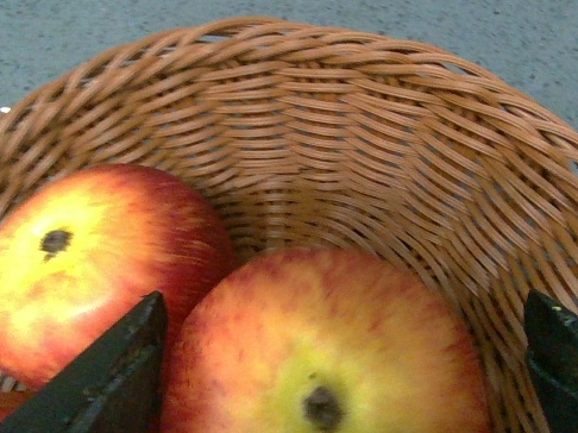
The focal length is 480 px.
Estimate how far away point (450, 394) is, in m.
0.088
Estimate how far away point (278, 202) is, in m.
0.192
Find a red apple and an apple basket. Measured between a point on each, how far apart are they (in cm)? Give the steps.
Red apple: pixel (320, 364), depth: about 8.6 cm
Apple basket: pixel (322, 136), depth: about 18.3 cm
Gap across the image: about 5.5 cm
Depth gap = 18.3 - 8.6 = 9.7 cm
Distance = sqrt(gap across the image^2 + depth gap^2) = sqrt(5.5^2 + 9.7^2) = 11.2 cm
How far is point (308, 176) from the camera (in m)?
0.191
